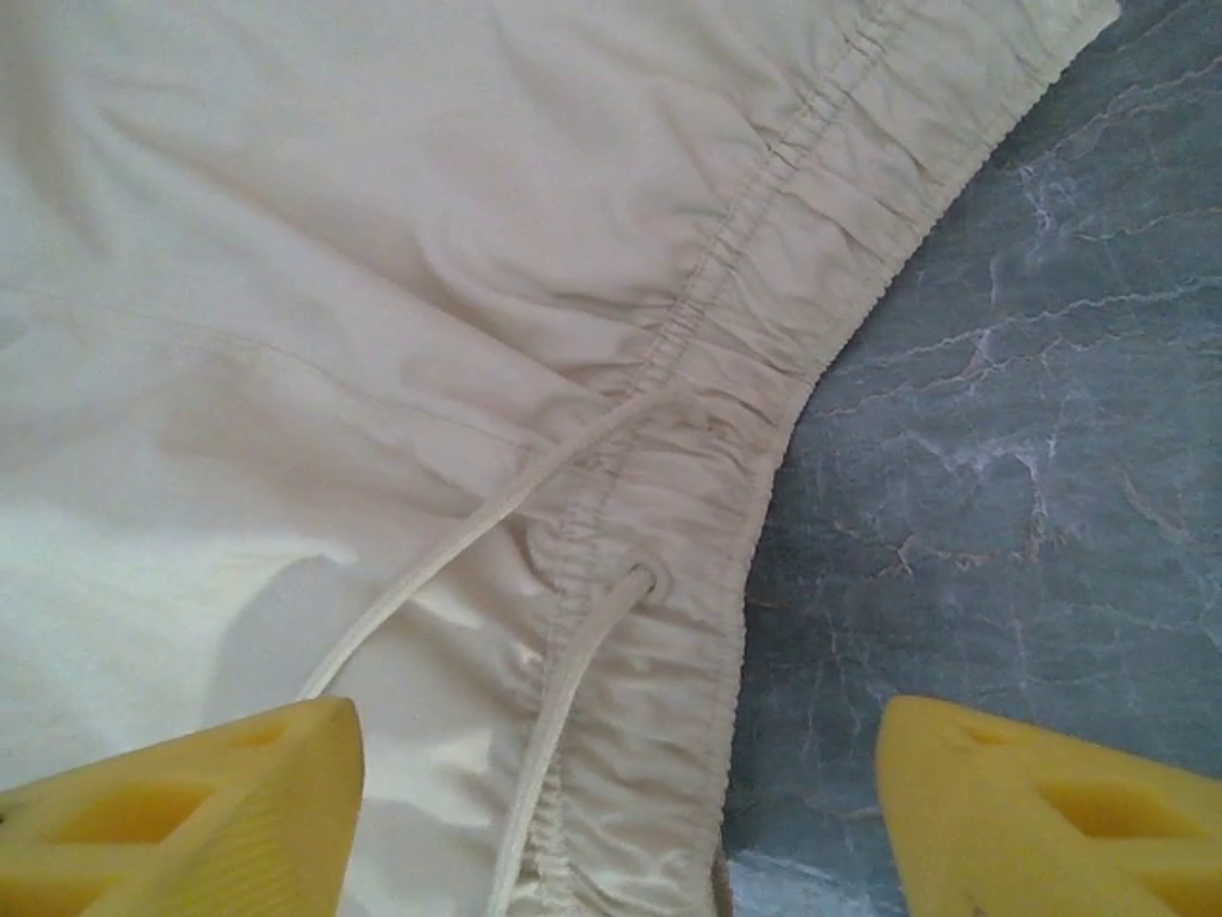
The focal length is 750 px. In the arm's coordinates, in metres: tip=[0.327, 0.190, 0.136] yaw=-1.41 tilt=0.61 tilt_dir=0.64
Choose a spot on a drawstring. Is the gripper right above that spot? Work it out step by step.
Drawstring: pixel (642, 583)
Spot straight below the gripper: (740, 621)
Offset right in the image: about -0.023 m
Offset up in the image: about 0.010 m
Image right, in the arm's axes = (cos(yaw), sin(yaw)) = (cos(-1.41), sin(-1.41)) = (0.160, -0.987)
Image up, in the arm's axes = (-sin(yaw), cos(yaw)) = (0.987, 0.160)
Move = offset right * image right + offset up * image up = -0.023 * (0.160, -0.987) + 0.010 * (0.987, 0.160) = (0.006, 0.024) m
Target = tip + move = (0.327, 0.190) + (0.006, 0.024) = (0.333, 0.214) m
Distance to move = sqrt(0.006^2 + 0.024^2) = 0.025 m
Lined up (within 0.02 m)? 0.025 >= 0.02, so no
